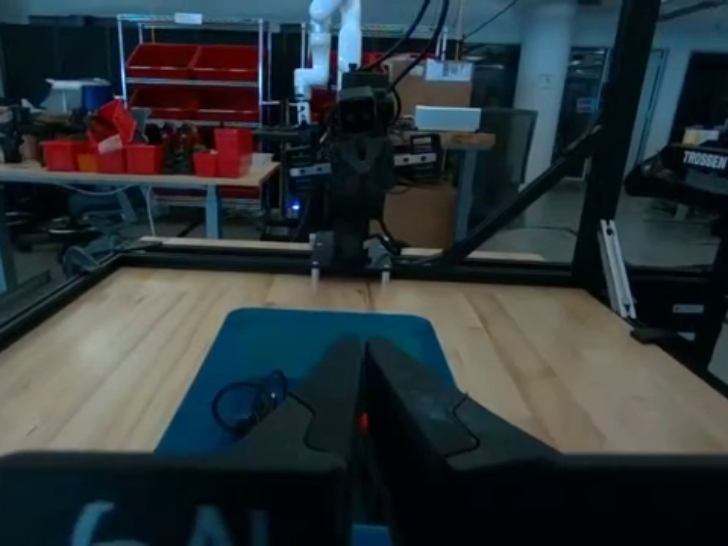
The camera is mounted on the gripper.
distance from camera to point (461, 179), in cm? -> around 248.5 centimetres
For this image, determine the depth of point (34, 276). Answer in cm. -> around 288.1 centimetres
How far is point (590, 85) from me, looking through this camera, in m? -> around 4.725 metres
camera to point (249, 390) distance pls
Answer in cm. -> around 38.7 centimetres
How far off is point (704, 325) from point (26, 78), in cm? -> around 515.4 centimetres
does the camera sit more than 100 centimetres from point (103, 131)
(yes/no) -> yes
